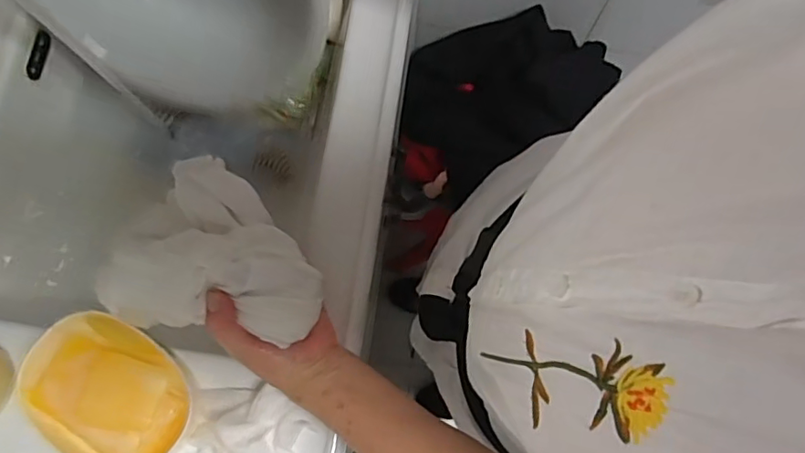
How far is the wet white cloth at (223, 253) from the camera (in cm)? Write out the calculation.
Opposite edges: (95, 280), (322, 280)
Physical size ~ 16.4 cm
Size in the image = 322 - 95 = 227 px
Focal length ~ 570 px
Depth = focal length * physical size / size in the image = 570 * 16.4 / 227 = 41.2 cm
